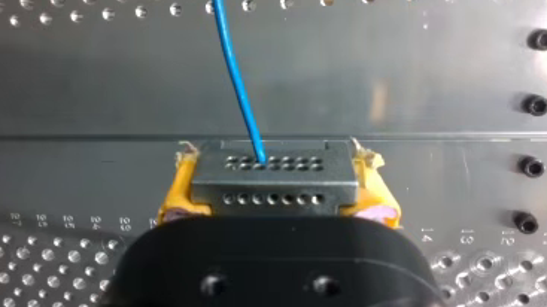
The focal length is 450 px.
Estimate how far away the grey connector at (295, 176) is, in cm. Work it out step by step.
Physical size ~ 4.4 cm
Edges: (194, 176), (355, 176)
Size in pixels = 355 - 194 = 161 px
Depth = focal length * physical size / size in pixels = 450 * 4.4 / 161 = 12.3 cm
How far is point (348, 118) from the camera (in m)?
0.234
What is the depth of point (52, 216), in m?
0.293
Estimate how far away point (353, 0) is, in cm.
21.8
